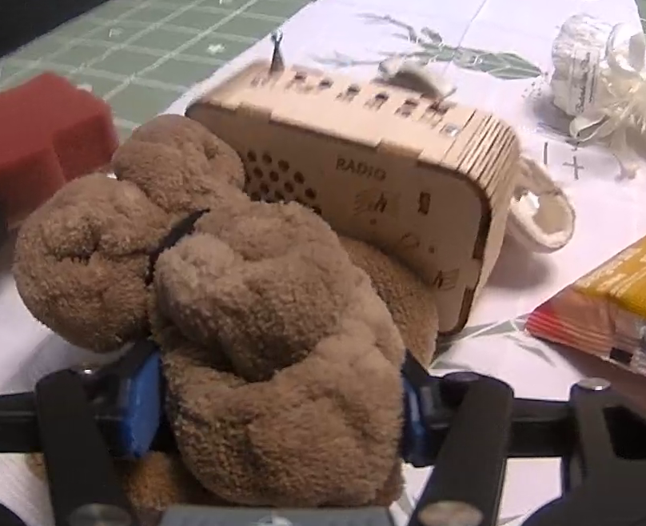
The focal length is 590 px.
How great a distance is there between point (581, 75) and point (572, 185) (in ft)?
0.217

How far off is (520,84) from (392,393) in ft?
1.070

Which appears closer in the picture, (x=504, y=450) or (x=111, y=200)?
(x=504, y=450)

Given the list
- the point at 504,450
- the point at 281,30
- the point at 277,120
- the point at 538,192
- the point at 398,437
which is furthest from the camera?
the point at 281,30

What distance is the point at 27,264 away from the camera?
0.134 m

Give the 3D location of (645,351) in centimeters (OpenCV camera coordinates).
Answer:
(10.7, 3.1, 17.8)

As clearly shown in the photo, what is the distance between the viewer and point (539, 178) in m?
0.226

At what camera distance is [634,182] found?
29.0cm

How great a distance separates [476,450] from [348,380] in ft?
0.108

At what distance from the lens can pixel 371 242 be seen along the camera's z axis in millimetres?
201

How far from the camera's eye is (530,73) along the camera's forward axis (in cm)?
38.8

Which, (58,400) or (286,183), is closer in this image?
(58,400)

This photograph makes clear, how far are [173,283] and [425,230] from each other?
96 mm

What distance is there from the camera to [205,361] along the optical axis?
11.3 centimetres

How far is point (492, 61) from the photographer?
0.402 m

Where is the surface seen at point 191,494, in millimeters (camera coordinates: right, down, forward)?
(-25, 46, 110)

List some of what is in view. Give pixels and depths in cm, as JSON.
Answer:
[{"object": "wooden radio box", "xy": [382, 178], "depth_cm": 18.4}, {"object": "brown plush toy", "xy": [222, 282], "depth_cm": 11.3}]

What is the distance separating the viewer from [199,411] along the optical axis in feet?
0.348
